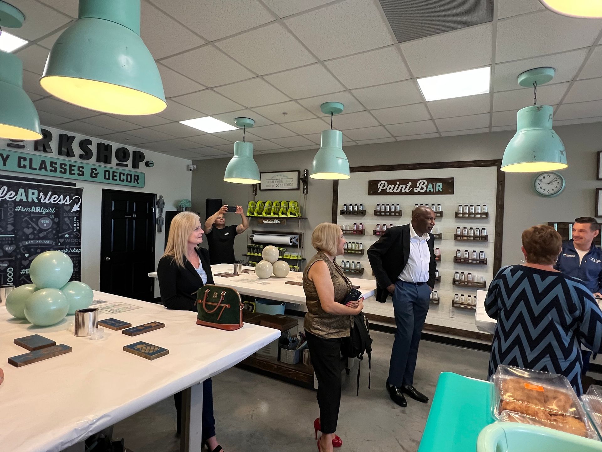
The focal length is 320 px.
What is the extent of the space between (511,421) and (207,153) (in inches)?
260

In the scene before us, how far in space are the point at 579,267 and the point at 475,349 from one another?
1858mm

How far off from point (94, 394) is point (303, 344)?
258cm

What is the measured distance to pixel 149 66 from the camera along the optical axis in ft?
4.42

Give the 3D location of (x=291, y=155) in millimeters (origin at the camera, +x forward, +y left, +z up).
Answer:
(6191, 177, 1346)

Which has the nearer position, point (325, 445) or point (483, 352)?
point (325, 445)

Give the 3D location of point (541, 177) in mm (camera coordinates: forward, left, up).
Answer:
(4219, -3128, 631)

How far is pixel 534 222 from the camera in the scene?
170 inches

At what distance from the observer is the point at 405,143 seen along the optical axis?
516cm

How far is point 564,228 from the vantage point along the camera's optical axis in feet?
13.5

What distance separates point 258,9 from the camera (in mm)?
2092

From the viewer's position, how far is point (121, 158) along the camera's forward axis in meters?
5.81

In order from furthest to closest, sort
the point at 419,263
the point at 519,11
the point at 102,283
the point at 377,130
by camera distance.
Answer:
the point at 102,283
the point at 377,130
the point at 419,263
the point at 519,11

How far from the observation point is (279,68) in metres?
2.83

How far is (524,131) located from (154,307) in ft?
10.3

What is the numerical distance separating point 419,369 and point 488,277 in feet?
5.88

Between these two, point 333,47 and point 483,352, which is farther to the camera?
point 483,352

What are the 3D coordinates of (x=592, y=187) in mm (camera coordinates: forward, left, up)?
(4008, -3612, 479)

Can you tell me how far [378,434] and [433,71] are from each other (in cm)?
304

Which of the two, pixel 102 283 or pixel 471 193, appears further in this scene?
pixel 102 283

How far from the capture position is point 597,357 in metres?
3.87

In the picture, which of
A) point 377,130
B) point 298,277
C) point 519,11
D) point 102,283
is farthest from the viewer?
point 102,283

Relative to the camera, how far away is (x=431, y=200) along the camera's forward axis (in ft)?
16.4
